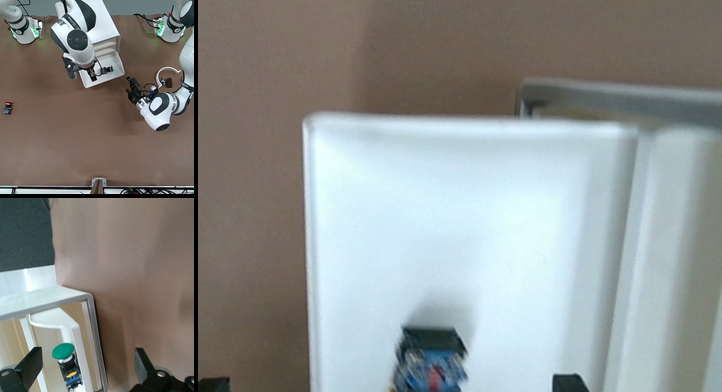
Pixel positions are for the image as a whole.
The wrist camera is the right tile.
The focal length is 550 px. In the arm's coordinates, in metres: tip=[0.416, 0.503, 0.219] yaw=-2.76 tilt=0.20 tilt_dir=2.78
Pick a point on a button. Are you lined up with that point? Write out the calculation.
Button: pixel (427, 388)
Spot straight below the gripper: (366, 236)
Error right in the picture ≈ 0.028 m
Error up in the picture ≈ -0.077 m
Picture right, in the arm's axes = (cos(yaw), sin(yaw)) = (cos(-2.76), sin(-2.76)) = (-0.928, -0.372)
Picture up, in the arm's axes = (-sin(yaw), cos(yaw)) = (0.372, -0.928)
Move = error right · picture right + error up · picture up = 0.028 · (-0.928, -0.372) + (-0.077) · (0.372, -0.928) = (-0.055, 0.061) m
Target = tip + move = (0.416, 0.503) + (-0.055, 0.061) = (0.361, 0.564) m
Distance to move = √((-0.055)² + 0.061²) = 0.082 m
Lined up (within 0.02 m)? 0.082 ≥ 0.02, so no
